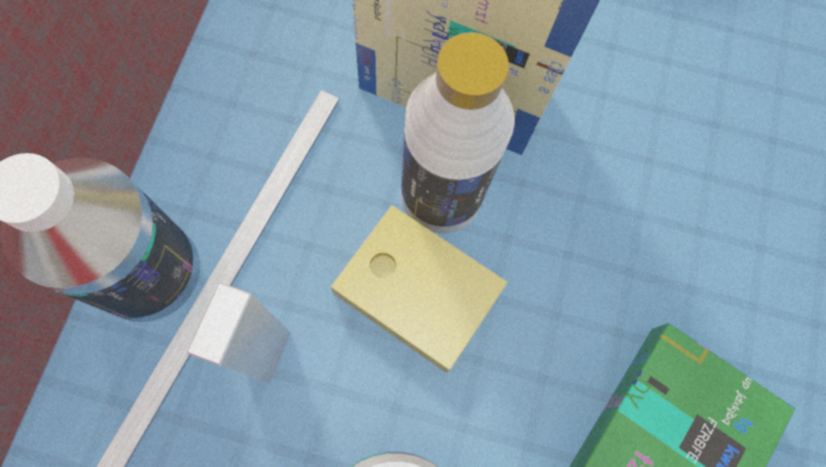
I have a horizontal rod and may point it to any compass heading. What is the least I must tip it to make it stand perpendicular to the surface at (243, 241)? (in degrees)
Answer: 90
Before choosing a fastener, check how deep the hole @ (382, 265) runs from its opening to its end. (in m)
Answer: 0.01
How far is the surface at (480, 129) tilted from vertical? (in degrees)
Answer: 24
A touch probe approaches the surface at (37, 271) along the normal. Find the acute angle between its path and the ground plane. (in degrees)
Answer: 34
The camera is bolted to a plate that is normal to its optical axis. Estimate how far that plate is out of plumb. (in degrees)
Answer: 73
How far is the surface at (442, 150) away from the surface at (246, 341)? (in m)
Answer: 0.13
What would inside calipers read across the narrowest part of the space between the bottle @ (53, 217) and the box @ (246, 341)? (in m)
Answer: 0.05
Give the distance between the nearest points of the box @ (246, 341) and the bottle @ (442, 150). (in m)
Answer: 0.10
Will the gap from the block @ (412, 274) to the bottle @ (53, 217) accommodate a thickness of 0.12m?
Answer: Nope.
